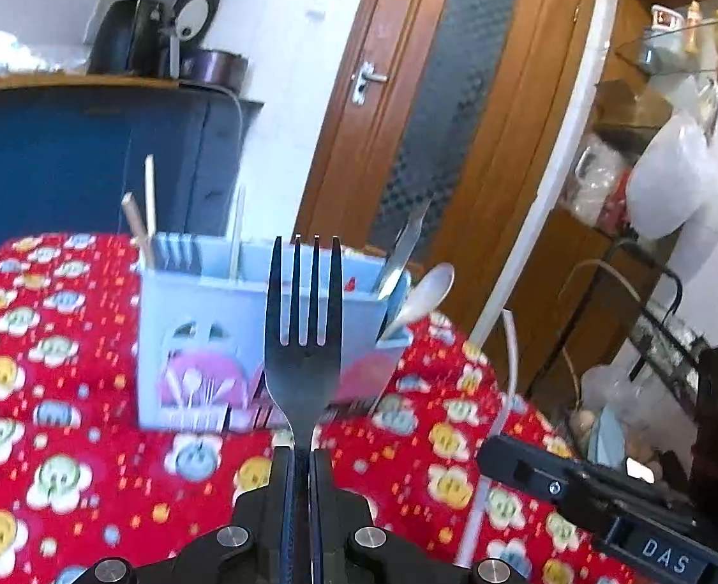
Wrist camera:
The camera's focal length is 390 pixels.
**Question:** The surface at (539, 271) closer than 2.1 m to the lens?
**Answer:** Yes.

**Question:** Depth order question: does the surface at (422, 515) come after the surface at (161, 232) going away from the camera?
**Answer:** No.

**Question:** In this picture, how far from the camera is the surface at (293, 107), in m? Roughly is fine.
**Answer:** 1.4 m.

**Question:** Please tell me the depth of the surface at (266, 75) as seen from the camera. Measure in m. Roughly is fine.
**Answer:** 1.4 m.

**Question:** Depth of the surface at (249, 192) from the viewer, in m? Roughly is fine.
**Answer:** 1.6 m.

**Question:** Would you say the surface at (477, 220) sits under 1 m away from the camera?
**Answer:** No.

**Question:** how far apart the surface at (422, 515) and the surface at (249, 192)
Measure in m. Roughly is fine.
**Answer:** 1.5 m.

